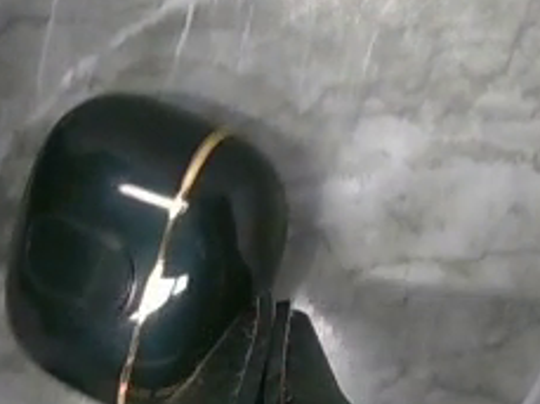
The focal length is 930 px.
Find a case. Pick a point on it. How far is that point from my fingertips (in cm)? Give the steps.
Where the fingertips would meet: pixel (274, 332), depth ≈ 14.9 cm
Case: pixel (145, 246), depth ≈ 14.3 cm
Forward = object depth − fingertip depth = 14.3 − 14.9 = -0.6 cm
Right of the fingertips ≈ -2.0 cm
Down from the fingertips ≈ -1.4 cm
Distance = √(forward² + right² + down²) = √((-0.6)² + (-2.0)² + (-1.4)²) = 2.5 cm
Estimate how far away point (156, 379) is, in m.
0.148
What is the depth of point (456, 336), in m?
0.158
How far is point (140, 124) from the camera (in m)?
0.149
